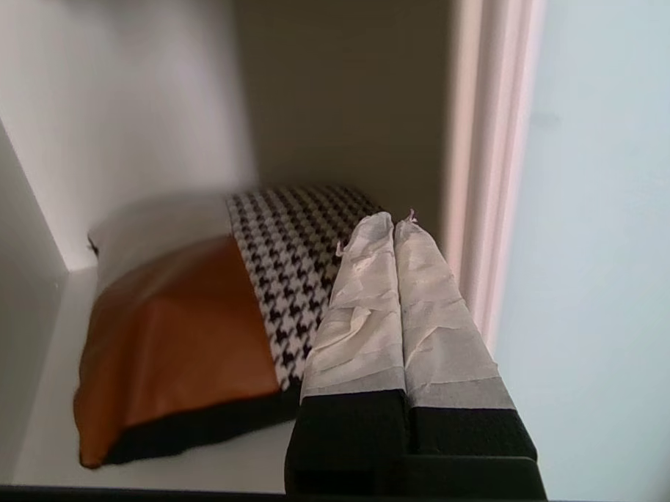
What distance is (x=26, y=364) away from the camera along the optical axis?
0.476 meters

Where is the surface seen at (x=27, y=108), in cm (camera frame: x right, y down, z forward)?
(-36.5, -17.0, 57.1)

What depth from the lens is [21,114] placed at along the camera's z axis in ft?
1.819

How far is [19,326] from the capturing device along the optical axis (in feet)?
1.563

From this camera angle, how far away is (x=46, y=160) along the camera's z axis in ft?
1.975

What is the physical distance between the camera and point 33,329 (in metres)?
0.502

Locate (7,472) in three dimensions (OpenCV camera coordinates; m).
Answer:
(-0.278, 0.189, 0.408)

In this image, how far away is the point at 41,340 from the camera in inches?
20.23

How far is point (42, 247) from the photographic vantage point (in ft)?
1.851

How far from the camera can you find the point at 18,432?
17.23 inches

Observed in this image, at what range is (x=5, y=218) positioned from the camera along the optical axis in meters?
0.489
